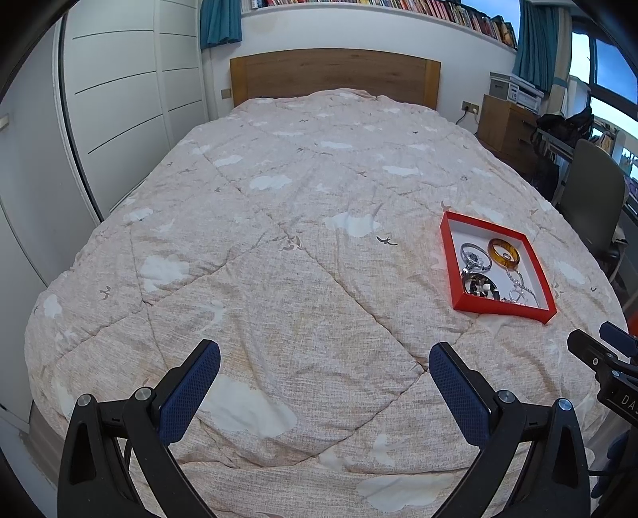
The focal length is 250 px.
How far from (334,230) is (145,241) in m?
0.38

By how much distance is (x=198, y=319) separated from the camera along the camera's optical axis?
30.4 cm

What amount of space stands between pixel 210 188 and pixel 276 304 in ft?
1.34

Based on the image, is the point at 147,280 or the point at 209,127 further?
the point at 209,127

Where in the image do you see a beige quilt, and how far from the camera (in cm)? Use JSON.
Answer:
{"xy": [279, 239], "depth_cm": 40.5}

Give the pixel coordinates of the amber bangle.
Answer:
[503,252]

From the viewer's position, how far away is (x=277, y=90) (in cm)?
143.4

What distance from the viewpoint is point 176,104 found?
111.2cm

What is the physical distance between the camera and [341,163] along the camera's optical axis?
0.65m

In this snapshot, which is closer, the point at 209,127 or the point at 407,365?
the point at 407,365

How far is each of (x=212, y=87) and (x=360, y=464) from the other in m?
2.29

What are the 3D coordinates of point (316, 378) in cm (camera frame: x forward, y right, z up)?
(26.1, -0.9, -12.2)

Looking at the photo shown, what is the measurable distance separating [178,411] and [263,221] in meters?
0.41

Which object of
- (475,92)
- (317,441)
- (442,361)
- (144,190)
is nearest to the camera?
(442,361)

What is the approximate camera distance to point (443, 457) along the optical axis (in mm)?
181

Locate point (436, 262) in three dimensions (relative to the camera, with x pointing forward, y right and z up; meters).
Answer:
(0.370, 0.181, 0.014)

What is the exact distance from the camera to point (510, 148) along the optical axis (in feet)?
4.18

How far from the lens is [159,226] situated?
1.428 ft

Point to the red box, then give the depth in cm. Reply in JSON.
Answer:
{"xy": [451, 255], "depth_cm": 35.3}

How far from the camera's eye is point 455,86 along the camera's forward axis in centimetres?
132.3
